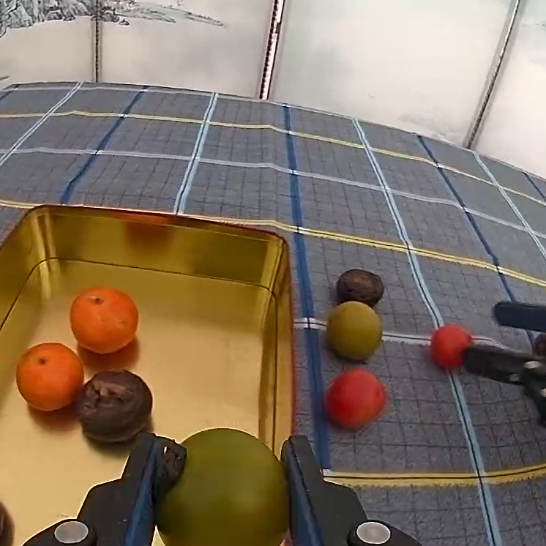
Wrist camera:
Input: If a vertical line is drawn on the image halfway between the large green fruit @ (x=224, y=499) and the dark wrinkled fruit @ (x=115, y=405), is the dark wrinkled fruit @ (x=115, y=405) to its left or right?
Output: Left
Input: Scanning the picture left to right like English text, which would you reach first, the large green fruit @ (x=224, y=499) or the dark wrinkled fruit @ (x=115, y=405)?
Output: The dark wrinkled fruit
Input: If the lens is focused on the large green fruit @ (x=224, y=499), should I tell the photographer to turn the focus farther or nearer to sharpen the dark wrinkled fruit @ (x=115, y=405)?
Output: Farther
